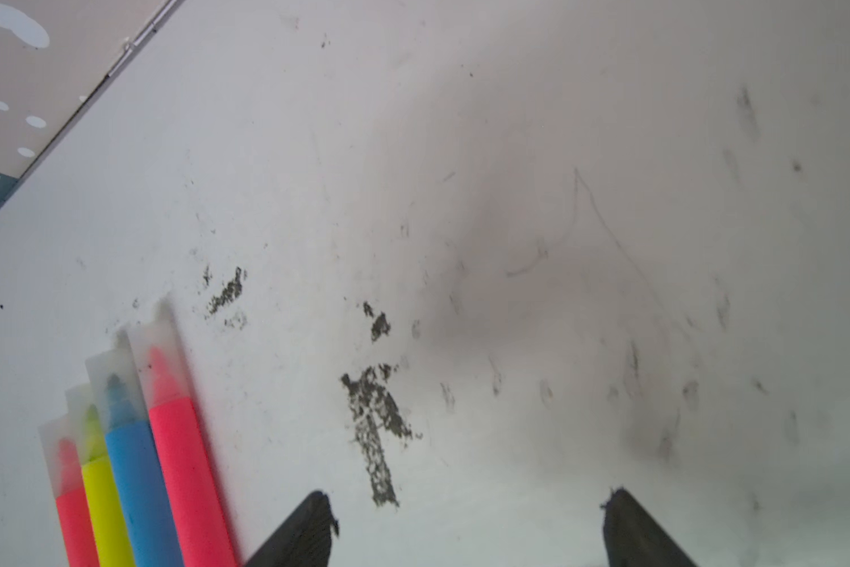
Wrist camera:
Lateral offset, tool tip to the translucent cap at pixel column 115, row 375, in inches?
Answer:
About 7 in to the left, I think.
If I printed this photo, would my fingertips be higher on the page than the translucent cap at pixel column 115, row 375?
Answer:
No.
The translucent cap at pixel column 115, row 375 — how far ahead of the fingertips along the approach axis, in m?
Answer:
0.09 m or so.
